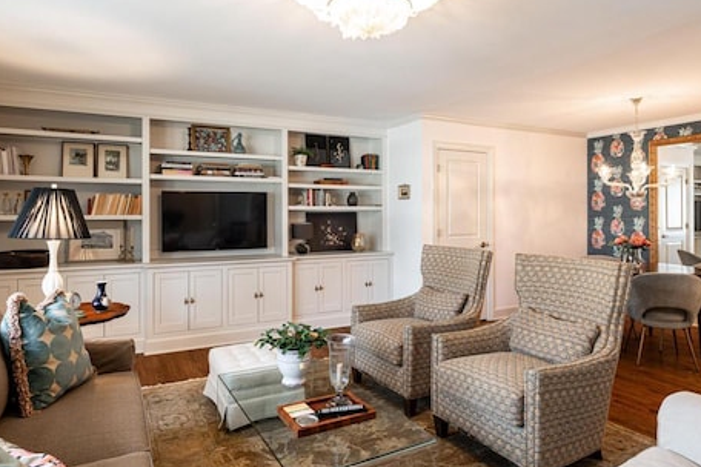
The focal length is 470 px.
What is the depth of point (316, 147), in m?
5.266
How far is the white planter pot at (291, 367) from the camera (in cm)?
239.1
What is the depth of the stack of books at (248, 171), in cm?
479.7
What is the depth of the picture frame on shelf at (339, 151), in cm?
538.3
